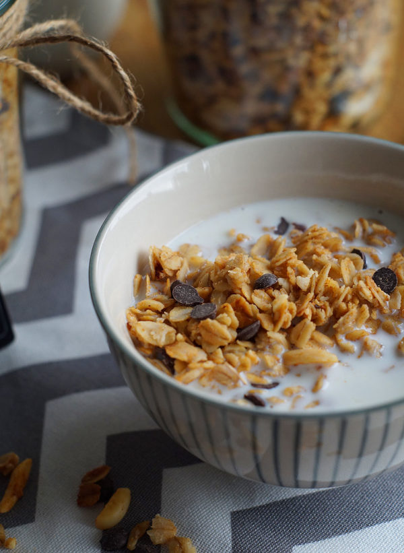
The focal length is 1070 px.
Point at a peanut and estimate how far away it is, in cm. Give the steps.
Pixel: (114, 509)
Edges: (99, 529), (128, 488)
Apparent size = sqrt((128 - 99)^2 + (529 - 488)^2) = 50 px
True size ≈ 1.4 cm
Distance = focal length * true size / apparent size = 1070 * 1.4 / 50 = 30.0 cm
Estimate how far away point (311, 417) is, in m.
0.253
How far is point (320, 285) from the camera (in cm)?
29.6
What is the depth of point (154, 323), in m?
0.293
